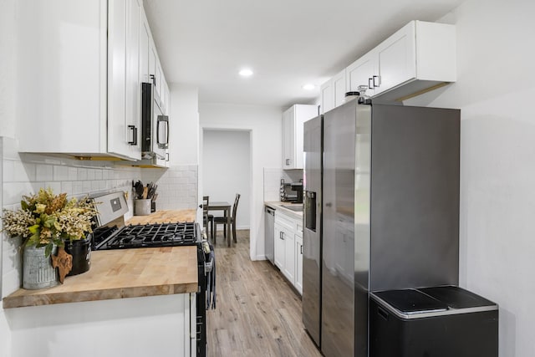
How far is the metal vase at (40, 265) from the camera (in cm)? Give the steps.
Opposite edges: (40, 247), (40, 289)
Physical size ≈ 15.3 cm
Size in the image = 289 - 247 = 42 px
Focal length ≈ 310 px
Depth = focal length · physical size / size in the image = 310 · 15.3 / 42 = 112.9 cm
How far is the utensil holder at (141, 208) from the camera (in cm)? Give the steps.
Opposite edges: (134, 207), (151, 207)
Physical size ≈ 17.3 cm
Size in the image = 151 - 134 = 17 px
Depth = focal length · physical size / size in the image = 310 · 17.3 / 17 = 315.5 cm
